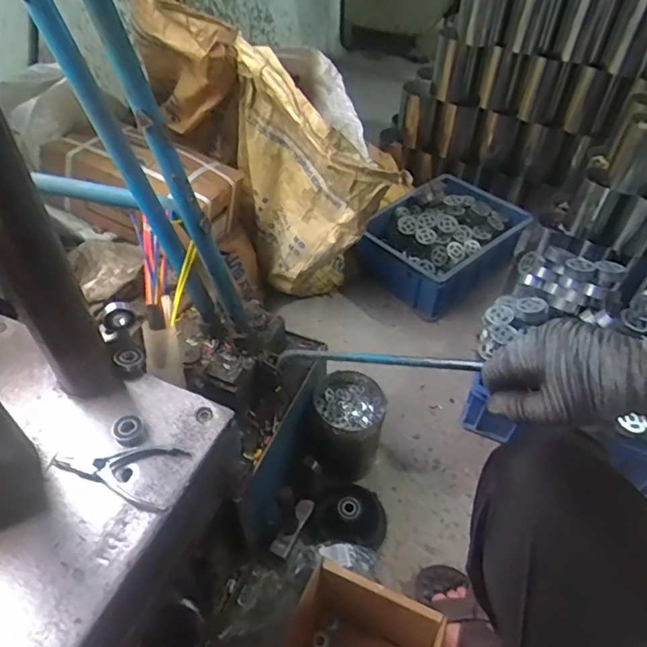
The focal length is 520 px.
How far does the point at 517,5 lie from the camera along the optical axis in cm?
131.6

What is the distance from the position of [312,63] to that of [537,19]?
66.9 cm

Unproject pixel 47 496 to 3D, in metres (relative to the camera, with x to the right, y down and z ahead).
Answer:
(-0.290, 0.182, 0.546)

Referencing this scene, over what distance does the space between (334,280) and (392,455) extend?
0.524 m

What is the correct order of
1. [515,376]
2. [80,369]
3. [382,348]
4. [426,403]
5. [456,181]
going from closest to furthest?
[515,376] < [80,369] < [426,403] < [382,348] < [456,181]

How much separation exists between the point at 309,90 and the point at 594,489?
1.000m

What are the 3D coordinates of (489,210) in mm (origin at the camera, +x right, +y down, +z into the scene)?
(481, -327, 1502)

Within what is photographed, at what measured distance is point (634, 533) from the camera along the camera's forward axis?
0.506 meters

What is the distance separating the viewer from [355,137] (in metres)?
1.118

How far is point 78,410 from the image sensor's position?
62.0cm

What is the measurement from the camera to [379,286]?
56.30 inches

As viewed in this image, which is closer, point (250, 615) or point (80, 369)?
point (80, 369)

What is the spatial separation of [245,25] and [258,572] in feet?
6.007

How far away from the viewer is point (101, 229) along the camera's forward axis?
1.142 m

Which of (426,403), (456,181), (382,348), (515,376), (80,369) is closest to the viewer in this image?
(515,376)

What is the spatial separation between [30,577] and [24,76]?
3.103 ft

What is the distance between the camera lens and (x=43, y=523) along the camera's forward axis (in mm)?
524

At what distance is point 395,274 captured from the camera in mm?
1358

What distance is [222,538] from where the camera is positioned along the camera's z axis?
827 millimetres

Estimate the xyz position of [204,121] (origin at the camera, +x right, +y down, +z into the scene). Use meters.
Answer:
(-0.288, -0.490, 1.256)

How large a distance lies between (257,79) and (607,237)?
0.935 m

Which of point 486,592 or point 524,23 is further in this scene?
point 524,23

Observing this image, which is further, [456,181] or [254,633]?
[456,181]
